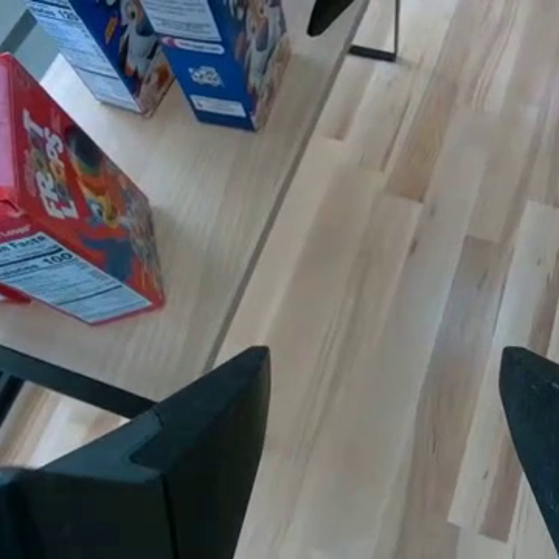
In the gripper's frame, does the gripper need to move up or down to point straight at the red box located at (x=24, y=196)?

up

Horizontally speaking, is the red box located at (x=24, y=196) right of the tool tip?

nope

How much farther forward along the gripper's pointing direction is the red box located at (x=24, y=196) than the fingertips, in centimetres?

7.9cm

